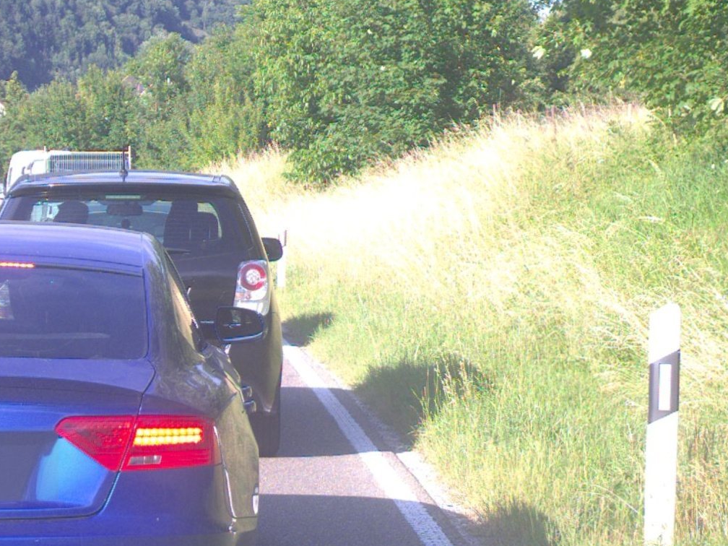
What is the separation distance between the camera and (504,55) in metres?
57.9

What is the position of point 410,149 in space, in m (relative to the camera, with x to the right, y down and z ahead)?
(1.08, -2.88, 57.92)

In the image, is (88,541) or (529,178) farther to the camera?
(529,178)

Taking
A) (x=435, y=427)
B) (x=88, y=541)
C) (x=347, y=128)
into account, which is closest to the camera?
(x=88, y=541)

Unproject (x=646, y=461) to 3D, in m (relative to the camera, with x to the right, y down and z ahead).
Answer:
(1.37, 0.91, 12.10)

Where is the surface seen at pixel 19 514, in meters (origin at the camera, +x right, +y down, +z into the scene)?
(-0.90, 0.63, 6.45)

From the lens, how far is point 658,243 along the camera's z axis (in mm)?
25189

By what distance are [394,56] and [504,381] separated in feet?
134

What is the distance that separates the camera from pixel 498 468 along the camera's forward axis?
40.5 ft

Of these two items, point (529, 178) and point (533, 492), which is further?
point (529, 178)

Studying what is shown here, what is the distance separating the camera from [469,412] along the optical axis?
47.4 feet

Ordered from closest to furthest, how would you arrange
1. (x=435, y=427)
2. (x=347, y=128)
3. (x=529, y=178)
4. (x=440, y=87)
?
(x=435, y=427) → (x=529, y=178) → (x=440, y=87) → (x=347, y=128)

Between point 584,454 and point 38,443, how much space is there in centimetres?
618

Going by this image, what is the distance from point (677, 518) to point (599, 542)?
2.22ft

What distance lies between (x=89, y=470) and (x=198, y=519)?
1.07ft

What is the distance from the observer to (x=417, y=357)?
19.3 meters

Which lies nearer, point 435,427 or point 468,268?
point 435,427

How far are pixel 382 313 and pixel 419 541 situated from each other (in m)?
15.1

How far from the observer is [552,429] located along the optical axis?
1402 centimetres

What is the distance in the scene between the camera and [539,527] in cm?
1067

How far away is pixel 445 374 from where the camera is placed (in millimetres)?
16572

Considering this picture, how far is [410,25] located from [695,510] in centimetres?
4617

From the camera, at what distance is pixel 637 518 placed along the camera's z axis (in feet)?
35.6
